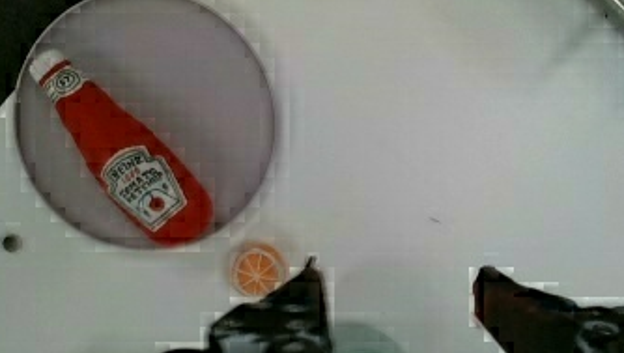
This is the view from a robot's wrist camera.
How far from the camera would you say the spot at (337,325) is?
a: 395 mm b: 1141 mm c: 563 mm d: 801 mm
c
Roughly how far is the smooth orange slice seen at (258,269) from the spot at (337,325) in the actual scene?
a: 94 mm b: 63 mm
a
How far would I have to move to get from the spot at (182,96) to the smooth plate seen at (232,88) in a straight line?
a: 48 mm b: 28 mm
a
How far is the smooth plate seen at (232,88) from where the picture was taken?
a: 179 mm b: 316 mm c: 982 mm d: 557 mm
d
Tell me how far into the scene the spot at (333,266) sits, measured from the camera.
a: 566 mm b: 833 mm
a
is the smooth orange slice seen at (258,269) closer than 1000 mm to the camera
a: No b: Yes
b
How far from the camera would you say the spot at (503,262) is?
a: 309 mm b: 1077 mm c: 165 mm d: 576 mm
d
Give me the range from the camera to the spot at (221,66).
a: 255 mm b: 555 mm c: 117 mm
b
